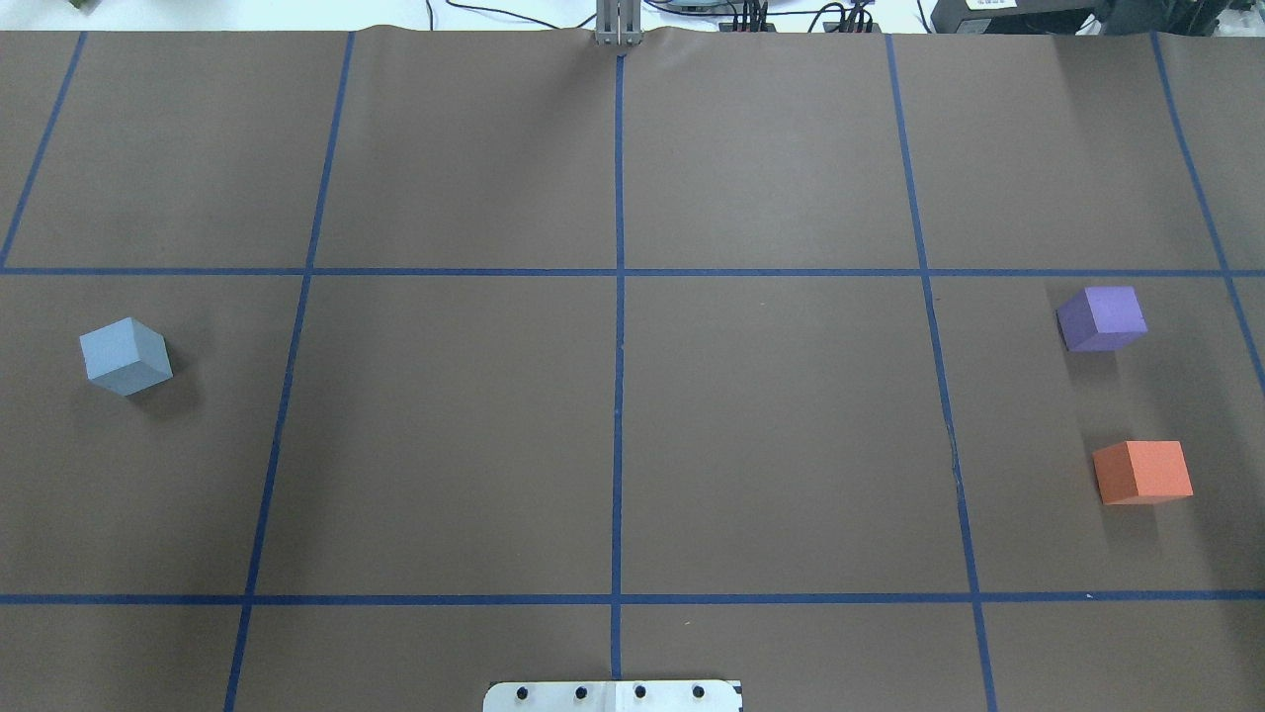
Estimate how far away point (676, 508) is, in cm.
79.5
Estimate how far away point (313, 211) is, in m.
0.93
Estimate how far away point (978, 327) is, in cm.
88.0
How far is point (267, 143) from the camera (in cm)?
96.9
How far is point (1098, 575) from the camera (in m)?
0.78
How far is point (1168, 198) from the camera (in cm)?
94.9
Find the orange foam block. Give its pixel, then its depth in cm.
(1130, 472), 75.9 cm
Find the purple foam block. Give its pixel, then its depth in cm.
(1094, 319), 82.2 cm
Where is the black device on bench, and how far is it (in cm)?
(1066, 17), 113.3 cm
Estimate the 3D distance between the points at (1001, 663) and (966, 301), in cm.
43.2
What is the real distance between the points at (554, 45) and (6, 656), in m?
1.00
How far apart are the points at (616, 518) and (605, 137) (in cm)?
53.3
